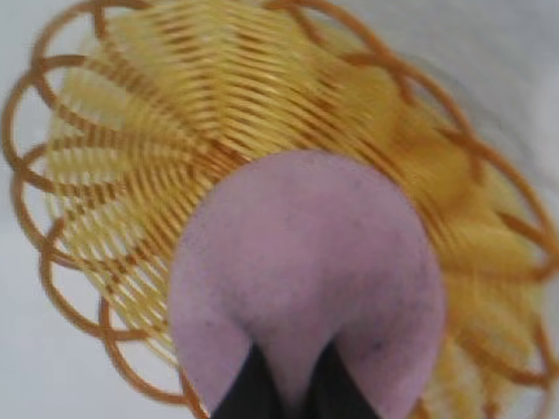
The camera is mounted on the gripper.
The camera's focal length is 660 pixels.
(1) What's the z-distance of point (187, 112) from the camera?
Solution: It's about 8.7 inches away.
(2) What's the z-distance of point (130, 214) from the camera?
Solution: It's about 8.8 inches away.
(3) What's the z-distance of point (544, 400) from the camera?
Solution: It's about 9.2 inches away.
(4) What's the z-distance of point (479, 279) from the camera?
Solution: It's about 7.8 inches away.
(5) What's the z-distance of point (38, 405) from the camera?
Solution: It's about 11.0 inches away.
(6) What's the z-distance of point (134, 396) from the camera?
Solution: It's about 10.7 inches away.
